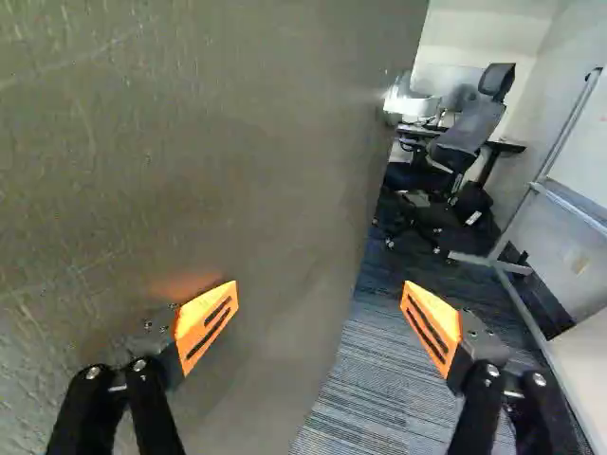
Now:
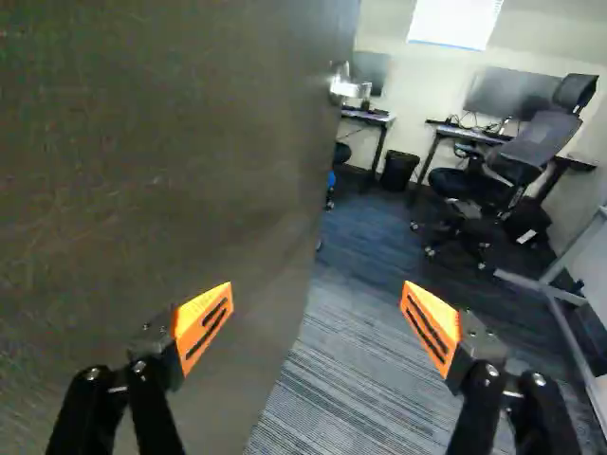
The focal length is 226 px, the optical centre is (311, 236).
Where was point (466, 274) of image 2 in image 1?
[424, 260]
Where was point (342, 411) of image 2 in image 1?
[315, 420]
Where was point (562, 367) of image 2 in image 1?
[520, 336]
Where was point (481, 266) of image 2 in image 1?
[436, 251]
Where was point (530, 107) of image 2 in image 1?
[460, 98]
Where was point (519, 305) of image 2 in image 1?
[474, 282]
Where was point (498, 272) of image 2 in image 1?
[451, 254]
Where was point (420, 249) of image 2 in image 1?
[381, 242]
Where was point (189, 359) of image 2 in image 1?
on the gripper
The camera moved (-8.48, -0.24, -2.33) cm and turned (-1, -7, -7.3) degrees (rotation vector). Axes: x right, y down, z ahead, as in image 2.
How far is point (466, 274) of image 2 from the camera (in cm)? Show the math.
Same point in image 1: (424, 260)
Lens distortion: small
Corrected for the turn = (424, 260) rotated by (1, 7, 7.3) degrees = (456, 275)
Disparity in x = 456 − 466 = -10 px
Pixels from centre = 456 − 311 = 145 px
Depth = (focal length × move right − pixels from centre × move ahead) / disparity = (226 × (-8.48) − 145 × (-2.33)) / (-10) = (-1916.48 − (-337.85)) / (-10) = -1578.63 / (-10) = 157.9 cm
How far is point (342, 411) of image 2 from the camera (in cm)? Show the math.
Same point in image 1: (315, 420)
Lens distortion: small
Corrected for the turn = (315, 420) rotated by (1, 7, 7.3) degrees = (319, 415)
Disparity in x = 319 − 342 = -23 px
Pixels from centre = 319 − 311 = 8 px
Depth = (focal length × move right − pixels from centre × move ahead) / disparity = (226 × (-8.48) − 8 × (-2.33)) / (-23) = (-1916.48 − (-18.64)) / (-23) = -1897.84 / (-23) = 82.5 cm
